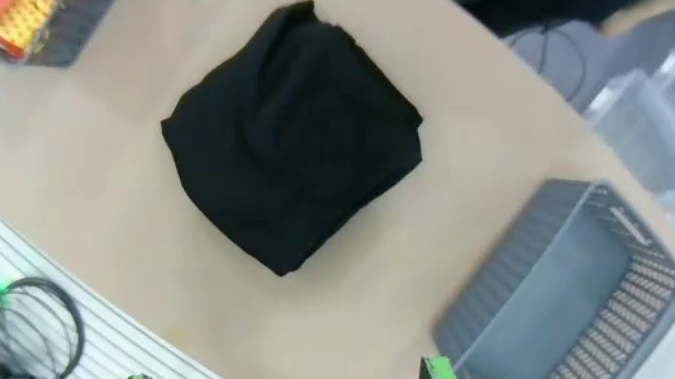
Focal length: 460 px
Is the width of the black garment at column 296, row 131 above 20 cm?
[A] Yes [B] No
[A]
